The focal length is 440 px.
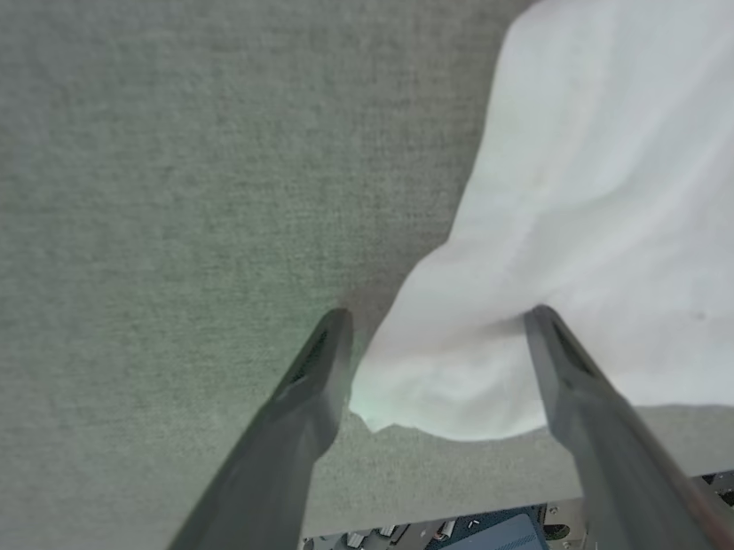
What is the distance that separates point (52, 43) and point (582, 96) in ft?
0.318

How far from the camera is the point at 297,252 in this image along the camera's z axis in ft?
0.325

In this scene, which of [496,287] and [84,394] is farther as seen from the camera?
[84,394]

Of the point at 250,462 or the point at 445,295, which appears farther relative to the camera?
the point at 445,295

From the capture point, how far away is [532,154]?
84mm

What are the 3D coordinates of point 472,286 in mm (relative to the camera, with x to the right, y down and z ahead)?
(24, 3, 97)

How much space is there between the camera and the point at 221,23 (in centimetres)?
8.0

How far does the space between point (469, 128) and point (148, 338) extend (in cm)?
8.6

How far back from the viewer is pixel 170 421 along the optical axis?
12.4 cm

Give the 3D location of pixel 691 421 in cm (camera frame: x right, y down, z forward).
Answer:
(11.1, 5.2, 13.6)

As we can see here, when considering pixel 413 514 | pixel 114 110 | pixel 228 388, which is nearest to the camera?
pixel 114 110

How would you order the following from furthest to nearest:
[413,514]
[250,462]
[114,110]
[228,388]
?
1. [413,514]
2. [228,388]
3. [114,110]
4. [250,462]

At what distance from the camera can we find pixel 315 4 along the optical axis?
7.8cm

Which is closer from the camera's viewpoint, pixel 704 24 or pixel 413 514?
pixel 704 24

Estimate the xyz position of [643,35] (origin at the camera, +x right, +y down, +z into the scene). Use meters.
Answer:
(0.050, -0.045, 0.071)

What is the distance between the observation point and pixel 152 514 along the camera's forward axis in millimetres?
142

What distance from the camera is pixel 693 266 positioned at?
0.315 ft

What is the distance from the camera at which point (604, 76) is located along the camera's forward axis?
75mm

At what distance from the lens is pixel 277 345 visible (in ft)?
0.365

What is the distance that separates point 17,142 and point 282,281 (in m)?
0.056

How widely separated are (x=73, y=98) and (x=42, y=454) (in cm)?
9.5

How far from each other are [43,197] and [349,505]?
0.391 ft

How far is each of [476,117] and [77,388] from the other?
11.3 cm
